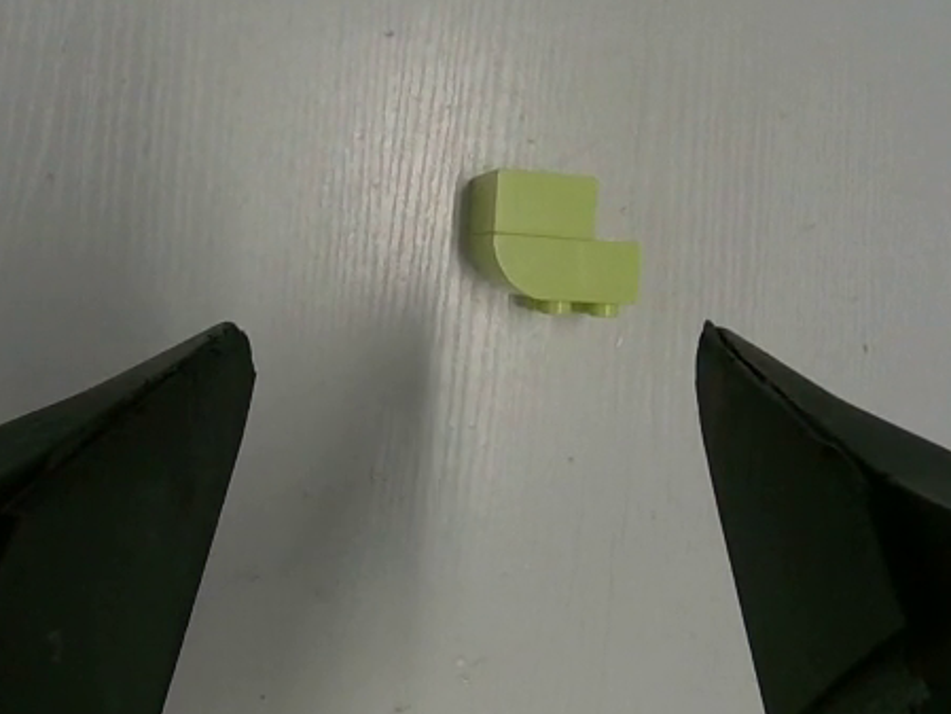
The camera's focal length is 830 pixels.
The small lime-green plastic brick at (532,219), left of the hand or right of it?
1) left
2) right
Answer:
2
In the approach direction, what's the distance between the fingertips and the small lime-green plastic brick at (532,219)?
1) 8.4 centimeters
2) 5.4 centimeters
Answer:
1
